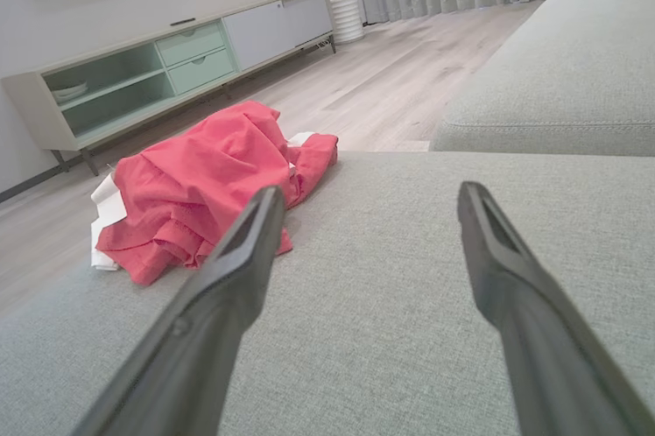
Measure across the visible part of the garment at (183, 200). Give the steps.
True span ≈ 25.4 cm
Opposite edges: (95, 245), (316, 134)
Apparent span = sqrt((316 - 95)^2 + (245 - 134)^2) = 247 px
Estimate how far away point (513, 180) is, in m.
0.373
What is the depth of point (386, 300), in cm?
27.2
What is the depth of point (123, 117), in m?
2.097
